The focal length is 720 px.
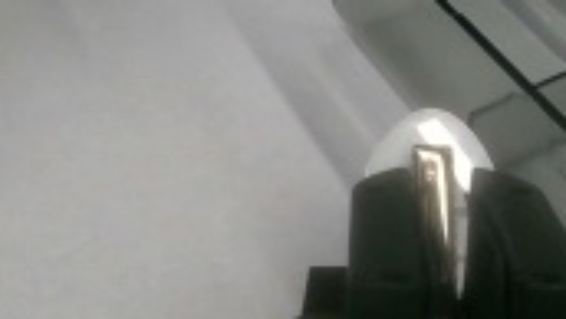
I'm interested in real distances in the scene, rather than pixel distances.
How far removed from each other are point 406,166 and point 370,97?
3.00 inches

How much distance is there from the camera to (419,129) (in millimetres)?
114

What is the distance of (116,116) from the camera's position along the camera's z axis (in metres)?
0.186

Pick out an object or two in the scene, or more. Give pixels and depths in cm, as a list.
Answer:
- small clip [432,169]: 10.2 cm

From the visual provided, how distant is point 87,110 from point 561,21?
129 millimetres

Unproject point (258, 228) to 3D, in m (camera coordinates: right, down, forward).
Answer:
(-0.005, 0.015, 0.160)

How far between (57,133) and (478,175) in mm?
118

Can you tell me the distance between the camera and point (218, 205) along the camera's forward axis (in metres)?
0.165

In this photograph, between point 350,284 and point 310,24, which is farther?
point 310,24

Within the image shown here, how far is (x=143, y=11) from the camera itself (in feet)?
0.694

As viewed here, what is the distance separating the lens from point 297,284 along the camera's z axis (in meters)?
0.150

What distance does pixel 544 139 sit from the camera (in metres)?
0.119

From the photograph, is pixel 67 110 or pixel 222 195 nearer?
pixel 222 195

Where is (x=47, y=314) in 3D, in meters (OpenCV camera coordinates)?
(-0.047, 0.032, 0.152)

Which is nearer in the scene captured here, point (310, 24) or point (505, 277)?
point (505, 277)

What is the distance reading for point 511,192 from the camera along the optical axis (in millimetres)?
92

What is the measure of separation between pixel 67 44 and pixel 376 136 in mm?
89

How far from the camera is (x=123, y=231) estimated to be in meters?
0.163
